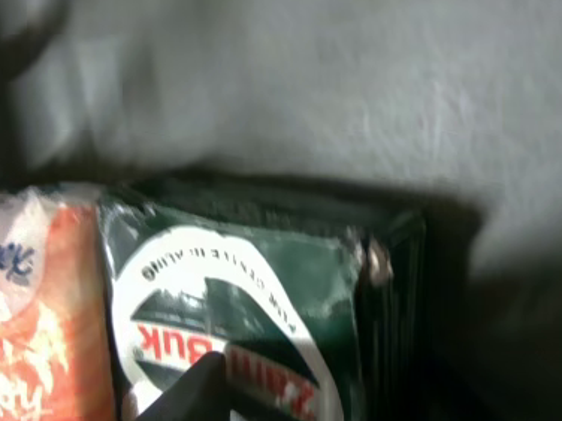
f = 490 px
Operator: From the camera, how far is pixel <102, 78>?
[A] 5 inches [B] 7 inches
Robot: A
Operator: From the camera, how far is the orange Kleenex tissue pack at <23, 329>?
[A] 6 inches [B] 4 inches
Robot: B
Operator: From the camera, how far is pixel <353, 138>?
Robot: 3 inches.
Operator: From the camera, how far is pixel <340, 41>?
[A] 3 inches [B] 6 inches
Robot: A
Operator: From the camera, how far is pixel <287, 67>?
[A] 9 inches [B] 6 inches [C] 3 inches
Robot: C
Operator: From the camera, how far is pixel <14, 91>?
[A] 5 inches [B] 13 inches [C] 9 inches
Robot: A
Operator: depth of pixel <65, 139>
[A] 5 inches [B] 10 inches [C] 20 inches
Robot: A
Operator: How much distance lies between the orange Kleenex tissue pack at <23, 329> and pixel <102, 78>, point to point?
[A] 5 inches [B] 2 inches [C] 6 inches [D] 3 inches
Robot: B
